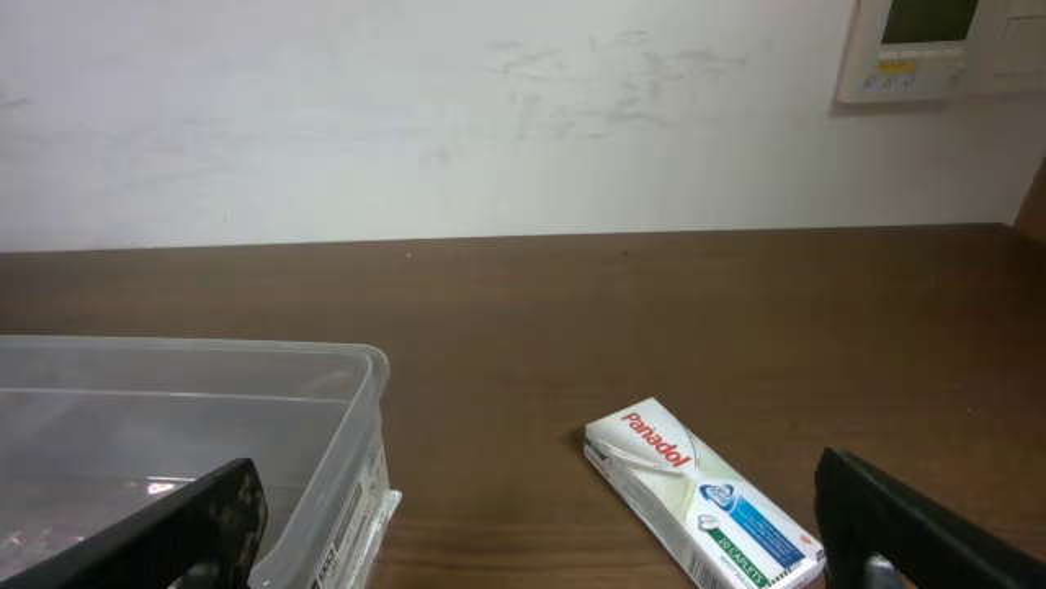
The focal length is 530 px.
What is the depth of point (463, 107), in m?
0.557
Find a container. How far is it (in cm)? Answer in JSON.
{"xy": [133, 411], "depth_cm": 29.1}
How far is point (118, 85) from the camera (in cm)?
55.1
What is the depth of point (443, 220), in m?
0.621
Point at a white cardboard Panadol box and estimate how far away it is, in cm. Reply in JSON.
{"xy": [739, 545], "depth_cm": 23.5}
